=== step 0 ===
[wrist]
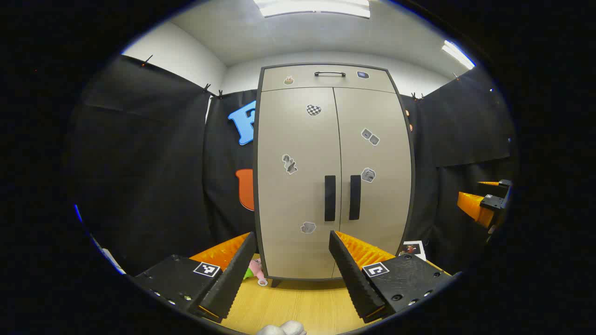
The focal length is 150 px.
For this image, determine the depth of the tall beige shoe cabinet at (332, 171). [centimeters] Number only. 41.9
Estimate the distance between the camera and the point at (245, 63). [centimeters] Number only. 115.1
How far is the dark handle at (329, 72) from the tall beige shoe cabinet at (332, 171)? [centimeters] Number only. 40.8
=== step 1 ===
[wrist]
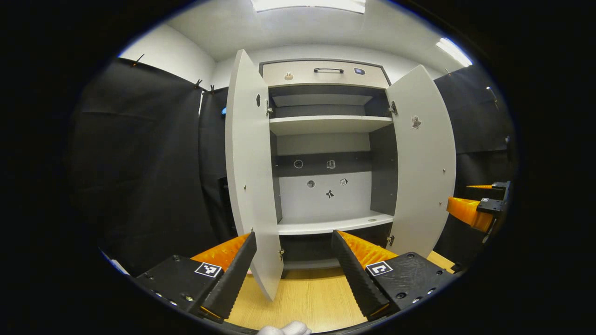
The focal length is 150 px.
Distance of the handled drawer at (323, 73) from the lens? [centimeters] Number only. 40.1
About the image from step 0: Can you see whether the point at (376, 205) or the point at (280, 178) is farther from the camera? point at (280, 178)
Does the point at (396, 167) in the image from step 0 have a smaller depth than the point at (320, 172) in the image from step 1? yes
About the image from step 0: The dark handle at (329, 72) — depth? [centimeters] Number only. 42.5
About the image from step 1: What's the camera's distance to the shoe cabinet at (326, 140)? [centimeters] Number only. 65.5
